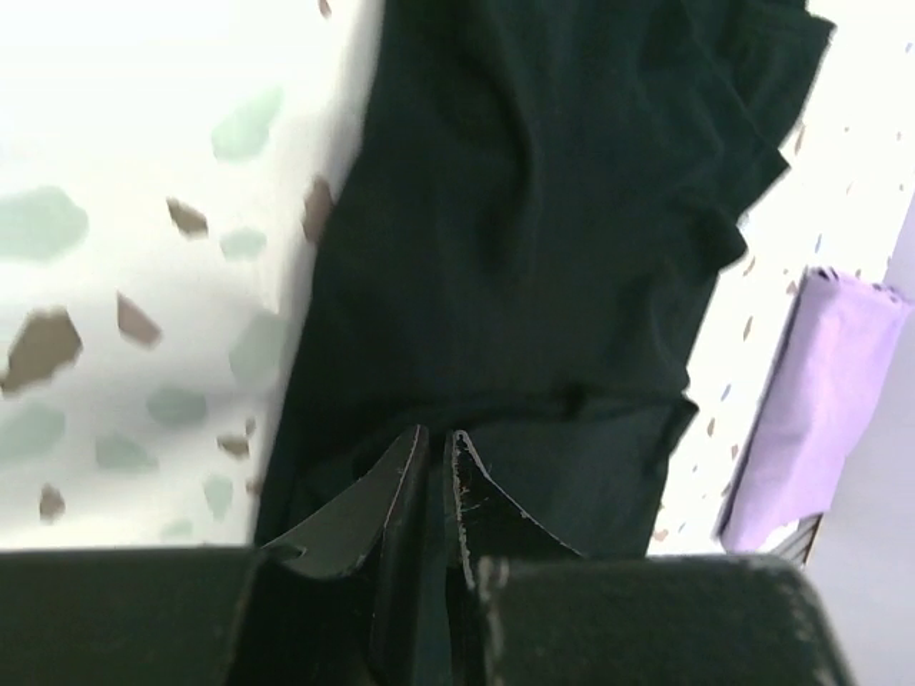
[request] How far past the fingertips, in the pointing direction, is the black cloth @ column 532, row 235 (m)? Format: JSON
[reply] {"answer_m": 0.083}
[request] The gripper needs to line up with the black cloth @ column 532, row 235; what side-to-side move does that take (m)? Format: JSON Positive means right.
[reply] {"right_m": 0.032}
